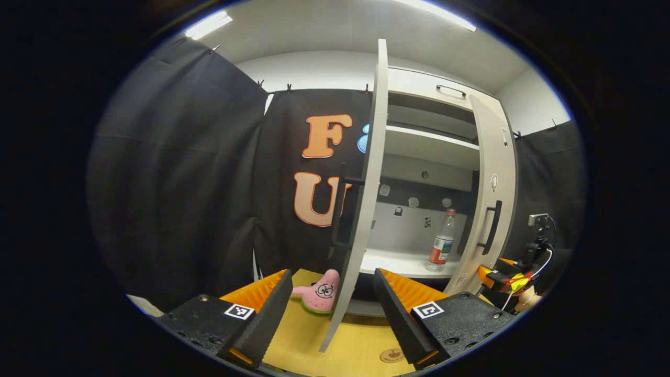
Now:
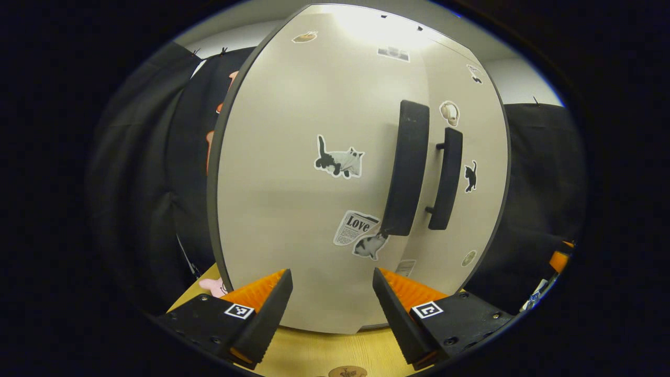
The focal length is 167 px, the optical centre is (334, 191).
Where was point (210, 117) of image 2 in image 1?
[294, 157]
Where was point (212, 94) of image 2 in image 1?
[292, 132]
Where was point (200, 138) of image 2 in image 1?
[284, 174]
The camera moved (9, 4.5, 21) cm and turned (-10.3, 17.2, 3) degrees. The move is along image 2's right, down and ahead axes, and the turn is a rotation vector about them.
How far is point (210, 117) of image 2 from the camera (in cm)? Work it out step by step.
In image 1: (294, 157)
Lens distortion: too large to triangulate
Depth ≈ 58.7 cm
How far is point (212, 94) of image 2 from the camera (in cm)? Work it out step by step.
In image 1: (292, 132)
Lens distortion: too large to triangulate
Depth ≈ 55.2 cm
